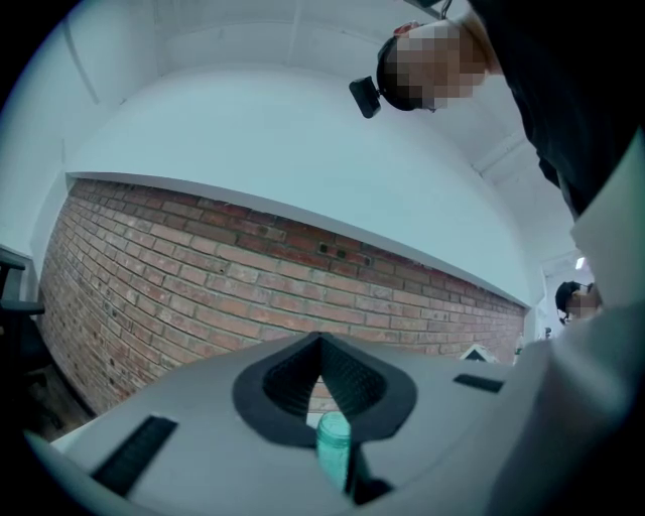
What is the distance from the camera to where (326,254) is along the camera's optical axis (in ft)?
1.898

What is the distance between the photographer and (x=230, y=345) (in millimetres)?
418

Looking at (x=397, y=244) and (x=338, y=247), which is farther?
(x=338, y=247)

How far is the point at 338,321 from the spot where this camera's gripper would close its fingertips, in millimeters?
453

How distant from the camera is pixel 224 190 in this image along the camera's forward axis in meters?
0.421

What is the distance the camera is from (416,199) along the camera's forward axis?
23.63 inches

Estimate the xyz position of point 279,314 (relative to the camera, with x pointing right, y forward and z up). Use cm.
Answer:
(-13.7, 48.4, -19.3)

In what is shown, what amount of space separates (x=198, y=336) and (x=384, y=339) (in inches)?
27.04

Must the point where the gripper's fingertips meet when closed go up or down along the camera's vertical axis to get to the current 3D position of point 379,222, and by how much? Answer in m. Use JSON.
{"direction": "up", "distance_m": 0.177}

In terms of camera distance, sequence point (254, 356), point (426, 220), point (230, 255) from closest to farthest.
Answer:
point (254, 356) → point (230, 255) → point (426, 220)

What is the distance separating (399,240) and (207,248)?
0.697 m

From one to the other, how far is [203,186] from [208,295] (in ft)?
1.214

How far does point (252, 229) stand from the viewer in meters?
0.537

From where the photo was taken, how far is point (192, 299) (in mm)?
424

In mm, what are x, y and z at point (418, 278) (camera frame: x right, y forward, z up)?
(473, 656, -102)

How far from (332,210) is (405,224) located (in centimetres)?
30.0

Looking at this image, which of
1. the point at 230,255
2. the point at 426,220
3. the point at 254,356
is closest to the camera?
the point at 254,356

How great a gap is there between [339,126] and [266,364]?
2.974ft

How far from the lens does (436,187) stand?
0.686 m

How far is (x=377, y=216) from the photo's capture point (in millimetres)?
509

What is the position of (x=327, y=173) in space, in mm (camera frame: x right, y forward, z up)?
(24, 507, 302)

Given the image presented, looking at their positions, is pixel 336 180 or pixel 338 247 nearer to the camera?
pixel 336 180

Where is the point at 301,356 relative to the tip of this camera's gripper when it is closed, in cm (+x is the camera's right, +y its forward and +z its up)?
(-1.9, -2.7, -0.7)

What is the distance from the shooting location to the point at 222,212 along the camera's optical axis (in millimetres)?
525

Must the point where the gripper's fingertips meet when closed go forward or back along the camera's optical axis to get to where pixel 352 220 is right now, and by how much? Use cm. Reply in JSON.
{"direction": "forward", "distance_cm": 36.9}

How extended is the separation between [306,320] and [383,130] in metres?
1.091
